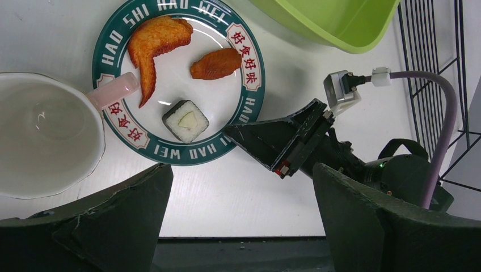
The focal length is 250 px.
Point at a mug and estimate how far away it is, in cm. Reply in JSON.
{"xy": [52, 137], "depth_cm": 24.6}
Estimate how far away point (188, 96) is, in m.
0.304
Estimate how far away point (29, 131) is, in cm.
22.6
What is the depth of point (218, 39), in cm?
30.6
